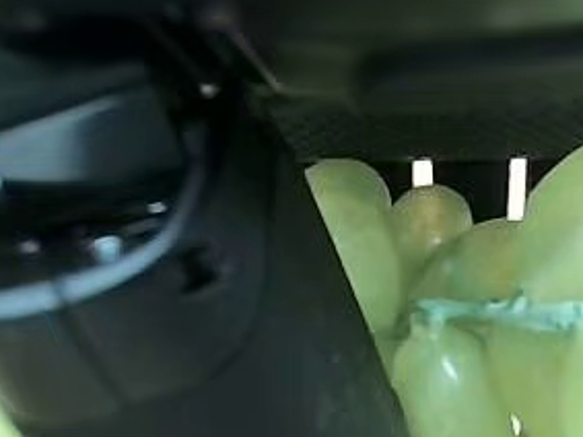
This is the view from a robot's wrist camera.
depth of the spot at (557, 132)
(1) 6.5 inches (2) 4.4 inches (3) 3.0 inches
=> 3
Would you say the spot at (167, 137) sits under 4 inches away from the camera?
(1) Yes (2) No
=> 1
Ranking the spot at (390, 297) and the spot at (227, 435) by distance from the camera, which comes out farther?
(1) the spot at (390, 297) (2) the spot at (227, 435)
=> 1
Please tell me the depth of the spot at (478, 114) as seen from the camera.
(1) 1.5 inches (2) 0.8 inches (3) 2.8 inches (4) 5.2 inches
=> 3
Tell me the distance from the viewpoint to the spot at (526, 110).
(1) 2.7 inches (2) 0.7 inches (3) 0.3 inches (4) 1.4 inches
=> 1
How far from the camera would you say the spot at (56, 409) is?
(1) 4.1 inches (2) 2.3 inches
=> 2
